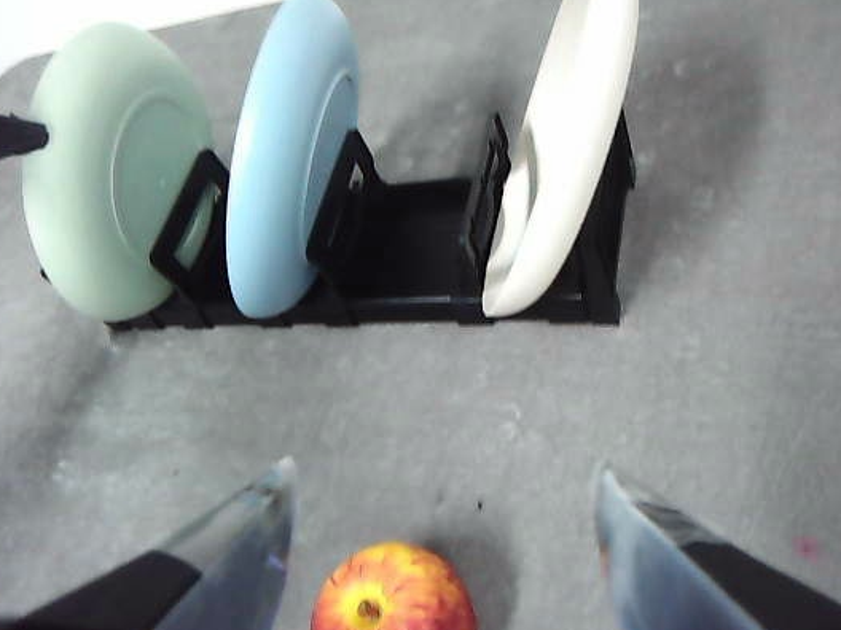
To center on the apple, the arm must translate left.
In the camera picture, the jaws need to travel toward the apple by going down.
